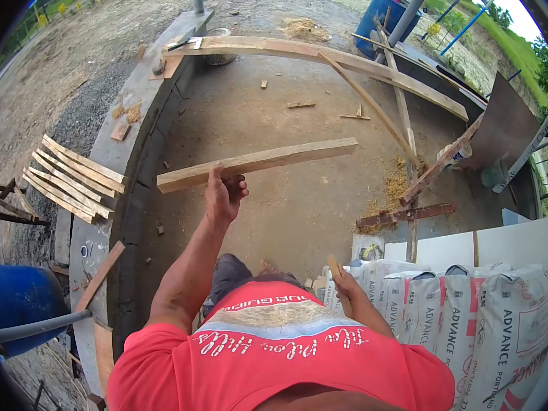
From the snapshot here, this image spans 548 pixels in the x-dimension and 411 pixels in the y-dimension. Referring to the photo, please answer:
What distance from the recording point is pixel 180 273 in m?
0.335

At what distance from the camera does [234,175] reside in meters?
0.457

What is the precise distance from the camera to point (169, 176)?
1.316ft

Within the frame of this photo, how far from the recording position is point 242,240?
52.83 inches

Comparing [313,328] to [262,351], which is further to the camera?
[313,328]

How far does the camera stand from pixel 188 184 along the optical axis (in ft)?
1.381

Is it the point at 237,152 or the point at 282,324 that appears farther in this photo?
the point at 237,152

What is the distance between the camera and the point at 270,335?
0.247 m

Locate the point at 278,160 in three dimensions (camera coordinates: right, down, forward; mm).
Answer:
(10, -98, 455)

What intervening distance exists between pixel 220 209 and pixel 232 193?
0.196ft

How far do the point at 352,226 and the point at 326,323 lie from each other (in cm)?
123.1

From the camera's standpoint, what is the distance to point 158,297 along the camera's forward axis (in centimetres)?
30.5

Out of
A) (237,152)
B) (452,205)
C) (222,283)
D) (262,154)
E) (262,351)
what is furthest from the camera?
(237,152)

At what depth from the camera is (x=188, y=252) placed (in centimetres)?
36.4

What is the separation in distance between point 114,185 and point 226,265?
26.46 inches

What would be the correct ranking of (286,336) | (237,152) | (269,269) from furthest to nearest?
1. (237,152)
2. (269,269)
3. (286,336)

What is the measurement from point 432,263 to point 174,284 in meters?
1.104

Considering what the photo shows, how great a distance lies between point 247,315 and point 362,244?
114.6 centimetres

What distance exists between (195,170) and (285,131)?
49.32 inches

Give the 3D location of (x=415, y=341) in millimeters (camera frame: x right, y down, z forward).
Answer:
(409, 401, 418)

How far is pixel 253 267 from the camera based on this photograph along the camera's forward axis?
1311 mm

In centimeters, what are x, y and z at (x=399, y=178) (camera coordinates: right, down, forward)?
(102.8, -22.4, 150.5)

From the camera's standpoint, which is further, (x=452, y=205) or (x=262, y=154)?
(x=452, y=205)
